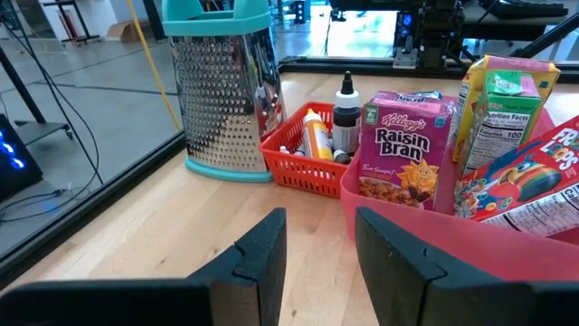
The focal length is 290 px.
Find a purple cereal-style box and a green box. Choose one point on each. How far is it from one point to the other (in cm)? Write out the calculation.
Purple cereal-style box: pixel (404, 137), depth ≈ 25.2 cm
Green box: pixel (507, 111), depth ≈ 25.6 cm
Gap in the image plane ≈ 9.6 cm
Depth gap = 25.6 - 25.2 = 0.4 cm
Distance = √(gap in the image plane² + depth gap²) = √(9.6² + 0.4²) = 9.6 cm
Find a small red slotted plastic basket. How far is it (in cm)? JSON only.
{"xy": [300, 172], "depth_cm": 33.7}
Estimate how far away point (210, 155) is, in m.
0.388
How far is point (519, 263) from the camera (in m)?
0.211
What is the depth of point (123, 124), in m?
2.684
